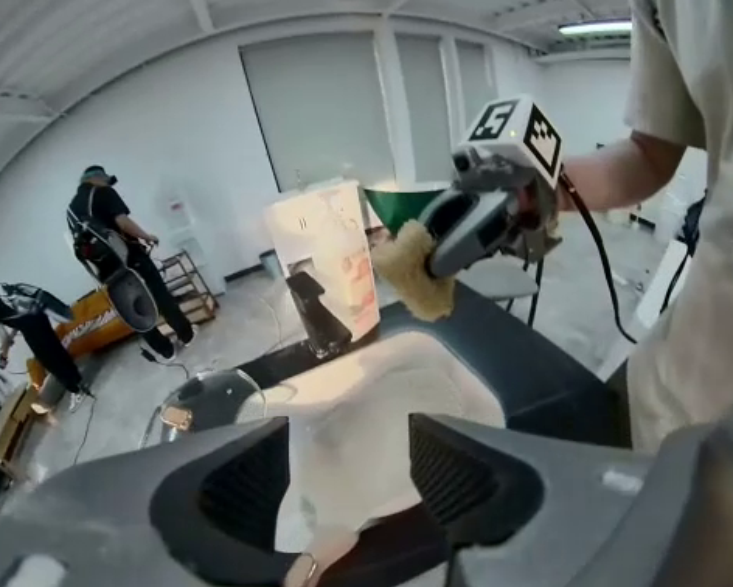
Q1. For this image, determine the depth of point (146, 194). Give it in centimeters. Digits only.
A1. 168.7

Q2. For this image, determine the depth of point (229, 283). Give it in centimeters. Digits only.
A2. 254.3

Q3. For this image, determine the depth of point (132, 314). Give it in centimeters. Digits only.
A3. 116.7

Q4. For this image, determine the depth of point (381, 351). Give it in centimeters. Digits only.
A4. 47.5

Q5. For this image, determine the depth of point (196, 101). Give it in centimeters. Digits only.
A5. 152.4

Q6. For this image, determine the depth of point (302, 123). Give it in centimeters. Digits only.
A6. 210.7

